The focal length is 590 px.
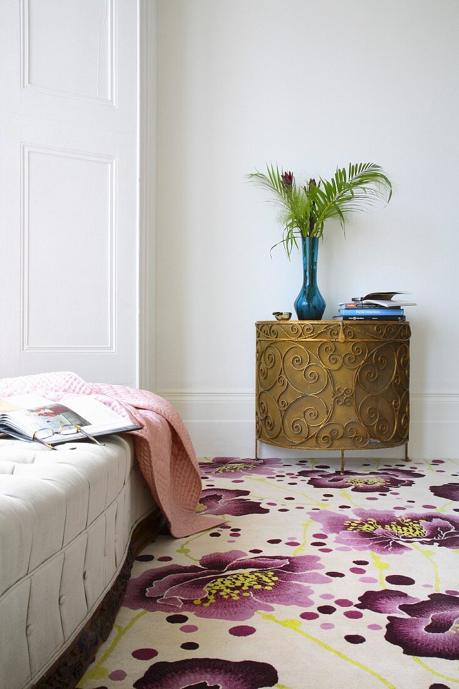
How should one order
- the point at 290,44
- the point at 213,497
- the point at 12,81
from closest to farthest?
the point at 213,497 < the point at 12,81 < the point at 290,44

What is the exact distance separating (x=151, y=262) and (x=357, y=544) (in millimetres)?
1946

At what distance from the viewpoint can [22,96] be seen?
2.86 m

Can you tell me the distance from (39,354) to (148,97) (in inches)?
59.0

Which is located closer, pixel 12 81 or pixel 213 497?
pixel 213 497

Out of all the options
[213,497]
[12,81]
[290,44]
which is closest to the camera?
[213,497]

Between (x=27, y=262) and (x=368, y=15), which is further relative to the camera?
(x=368, y=15)

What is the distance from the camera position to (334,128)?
3398 millimetres

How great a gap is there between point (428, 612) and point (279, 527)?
719 mm

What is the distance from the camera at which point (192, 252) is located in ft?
11.1

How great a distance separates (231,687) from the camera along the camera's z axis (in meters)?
1.07

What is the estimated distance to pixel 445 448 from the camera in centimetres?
341

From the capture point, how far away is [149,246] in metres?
3.21

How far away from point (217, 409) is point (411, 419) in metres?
1.11

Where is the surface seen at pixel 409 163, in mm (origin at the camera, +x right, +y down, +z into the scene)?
(1031, -1033, 3400)

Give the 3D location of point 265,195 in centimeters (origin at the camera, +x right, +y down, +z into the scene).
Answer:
(20, -85, 340)

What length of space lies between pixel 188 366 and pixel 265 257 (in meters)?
0.76

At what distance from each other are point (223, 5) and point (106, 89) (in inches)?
36.9

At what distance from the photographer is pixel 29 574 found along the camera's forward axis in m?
0.89

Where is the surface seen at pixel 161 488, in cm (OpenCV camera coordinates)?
(-21, 44, 180)

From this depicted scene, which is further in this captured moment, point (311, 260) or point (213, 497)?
point (311, 260)

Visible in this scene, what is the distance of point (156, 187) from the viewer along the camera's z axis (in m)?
3.36

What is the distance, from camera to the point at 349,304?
9.87 ft
